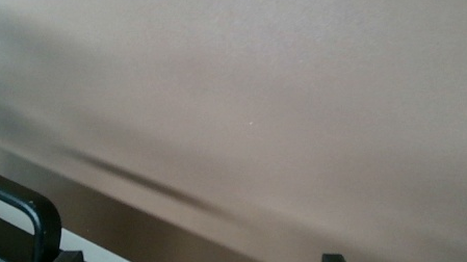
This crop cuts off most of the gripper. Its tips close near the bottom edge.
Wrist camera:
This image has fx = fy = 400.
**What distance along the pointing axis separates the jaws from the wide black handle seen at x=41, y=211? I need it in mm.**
35 mm more.

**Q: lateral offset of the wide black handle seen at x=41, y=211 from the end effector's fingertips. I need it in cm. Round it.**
8 cm to the left or so.

